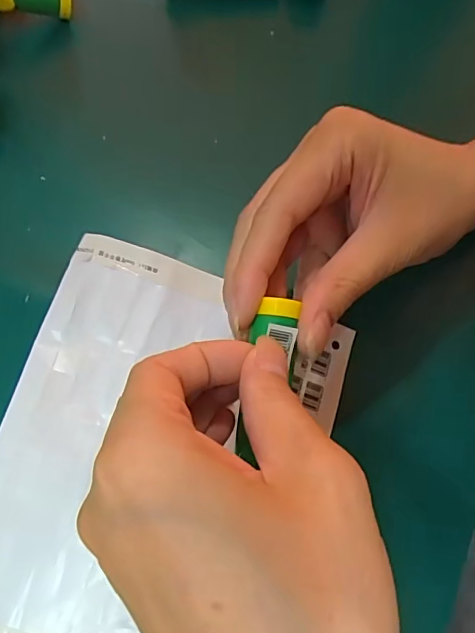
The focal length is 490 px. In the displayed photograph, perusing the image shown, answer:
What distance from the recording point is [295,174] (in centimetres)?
19.5

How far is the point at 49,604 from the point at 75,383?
10.5 centimetres

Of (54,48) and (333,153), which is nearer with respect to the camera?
(333,153)

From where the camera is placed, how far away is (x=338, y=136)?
0.649 feet

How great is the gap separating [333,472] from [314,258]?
129 millimetres

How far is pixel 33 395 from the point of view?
0.231 meters

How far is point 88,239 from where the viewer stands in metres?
0.263

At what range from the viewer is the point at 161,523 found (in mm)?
103

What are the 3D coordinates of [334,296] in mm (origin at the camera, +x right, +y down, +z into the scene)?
(36, -6, 191)

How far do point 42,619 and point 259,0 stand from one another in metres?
0.404

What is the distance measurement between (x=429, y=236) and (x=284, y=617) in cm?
16.0

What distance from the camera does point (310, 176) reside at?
0.193 meters

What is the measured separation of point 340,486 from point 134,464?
0.049 m

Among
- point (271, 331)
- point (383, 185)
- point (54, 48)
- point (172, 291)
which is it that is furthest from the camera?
point (54, 48)

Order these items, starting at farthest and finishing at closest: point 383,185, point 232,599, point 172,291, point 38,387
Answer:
point 172,291, point 38,387, point 383,185, point 232,599

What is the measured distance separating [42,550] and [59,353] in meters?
0.096

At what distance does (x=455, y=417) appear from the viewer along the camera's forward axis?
0.919 ft

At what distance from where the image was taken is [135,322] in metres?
0.252

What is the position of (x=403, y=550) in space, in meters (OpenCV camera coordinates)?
(0.087, 0.124, 0.255)

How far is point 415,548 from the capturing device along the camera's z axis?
0.254 m

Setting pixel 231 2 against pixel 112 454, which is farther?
pixel 231 2

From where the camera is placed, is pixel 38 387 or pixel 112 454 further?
pixel 38 387

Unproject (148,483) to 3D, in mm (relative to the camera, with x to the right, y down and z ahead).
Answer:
(-20, 38, 107)
